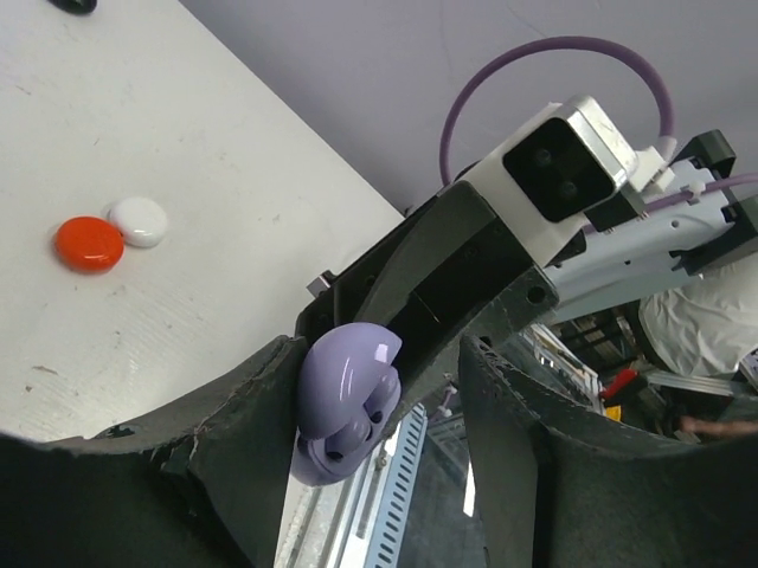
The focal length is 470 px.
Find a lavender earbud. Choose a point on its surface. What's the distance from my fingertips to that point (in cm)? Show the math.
Where the fingertips would meet: at (379, 345), depth ≈ 14.9 cm
Lavender earbud: at (348, 389), depth ≈ 12.6 cm
Ahead = object depth - fingertip depth = 12.6 - 14.9 = -2.3 cm
Right of the fingertips ≈ -0.8 cm
Down from the fingertips ≈ 1.0 cm
Distance = √(ahead² + right² + down²) = √((-2.3)² + (-0.8)² + 1.0²) = 2.6 cm
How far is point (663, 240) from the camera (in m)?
0.359
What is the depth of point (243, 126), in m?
0.591
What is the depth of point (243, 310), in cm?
46.7
